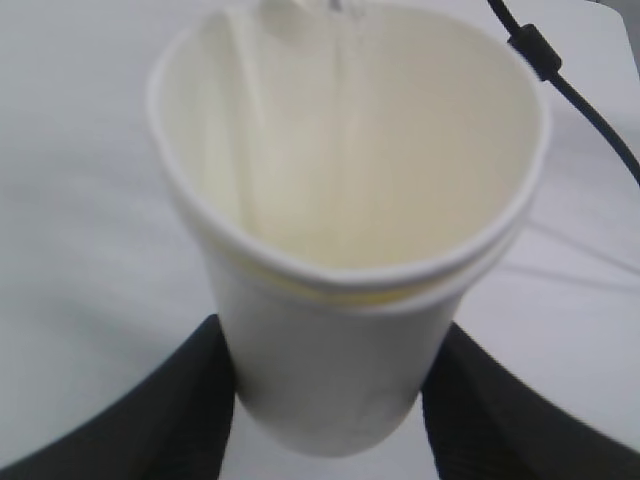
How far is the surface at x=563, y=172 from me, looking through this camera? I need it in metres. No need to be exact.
Roughly 0.33 metres from the viewpoint.
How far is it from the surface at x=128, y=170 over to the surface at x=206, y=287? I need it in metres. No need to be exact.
Looks like 0.10 metres.
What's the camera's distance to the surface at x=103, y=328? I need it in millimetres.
229 millimetres from the camera.
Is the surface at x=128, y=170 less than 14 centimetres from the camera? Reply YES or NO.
NO
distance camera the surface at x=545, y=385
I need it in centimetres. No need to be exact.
It's roughly 22 centimetres from the lens.
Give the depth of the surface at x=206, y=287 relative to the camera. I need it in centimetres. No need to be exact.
The depth is 25 centimetres.
